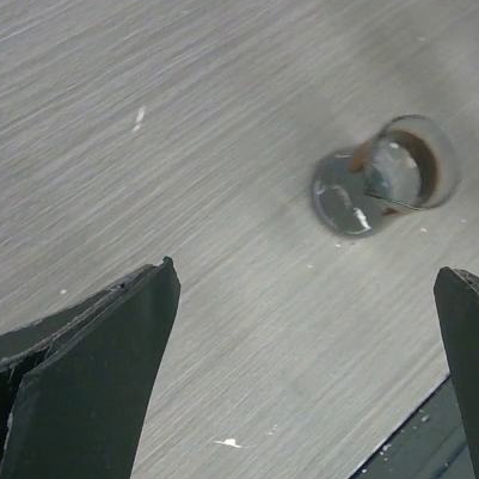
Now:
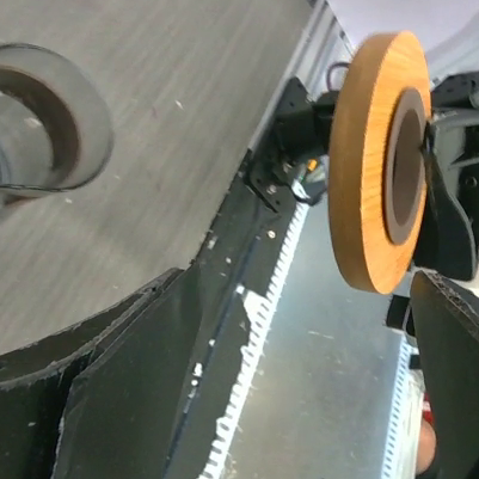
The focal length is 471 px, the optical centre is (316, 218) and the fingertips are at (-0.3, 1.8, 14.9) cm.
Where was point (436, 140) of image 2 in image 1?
out of view
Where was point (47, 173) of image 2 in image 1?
[414, 198]
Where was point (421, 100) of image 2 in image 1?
out of view
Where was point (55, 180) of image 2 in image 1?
[418, 202]
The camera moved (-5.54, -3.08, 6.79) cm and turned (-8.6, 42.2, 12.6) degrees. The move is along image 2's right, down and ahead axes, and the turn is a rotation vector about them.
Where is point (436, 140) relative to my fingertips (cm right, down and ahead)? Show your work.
Same point in image 1: out of view, so can't triangulate
Depth: about 20.6 cm
Right of the camera = (x - centre x) * depth / focal length = (436 - 316) * 20.6 / 471 = 5.2 cm
Down from the camera = (y - centre y) * depth / focal length = (140 - 218) * 20.6 / 471 = -3.4 cm
Offset = (right, down, depth) - fingertips = (5.2, -3.4, 20.6) - (-0.3, 1.8, 14.9) = (5.5, -5.2, 5.7) cm
Between the fingers? no
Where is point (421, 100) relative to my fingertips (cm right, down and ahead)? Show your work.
Same point in image 1: out of view, so can't triangulate
Depth: about 18.7 cm
Right of the camera = (x - centre x) * depth / focal length = (421 - 316) * 18.7 / 471 = 4.2 cm
Down from the camera = (y - centre y) * depth / focal length = (100 - 218) * 18.7 / 471 = -4.7 cm
Offset = (right, down, depth) - fingertips = (4.2, -4.7, 18.7) - (-0.3, 1.8, 14.9) = (4.5, -6.5, 3.8) cm
Between the fingers? no
